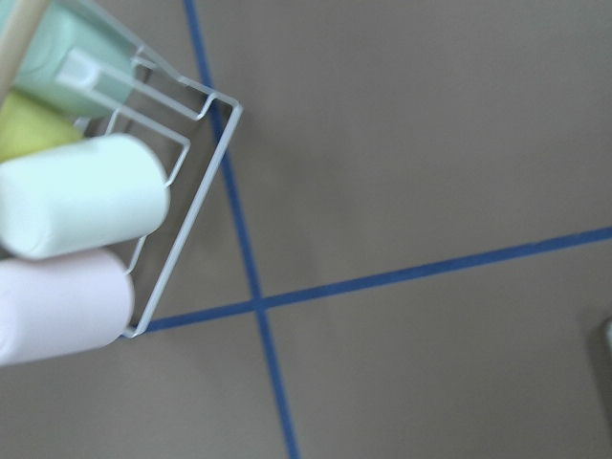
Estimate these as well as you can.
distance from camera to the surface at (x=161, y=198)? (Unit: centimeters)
I'd estimate 30.0 centimeters.
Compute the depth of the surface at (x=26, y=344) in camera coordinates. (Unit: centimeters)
The camera is 24.7 centimeters from the surface at (x=26, y=344).
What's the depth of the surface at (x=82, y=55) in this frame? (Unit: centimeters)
Close to 26.7 centimeters.
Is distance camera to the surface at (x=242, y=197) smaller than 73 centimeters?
Yes.
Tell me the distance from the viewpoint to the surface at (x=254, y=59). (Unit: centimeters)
Maybe 39.2 centimeters.
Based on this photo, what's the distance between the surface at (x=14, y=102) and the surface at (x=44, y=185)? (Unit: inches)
approx 2.6 inches
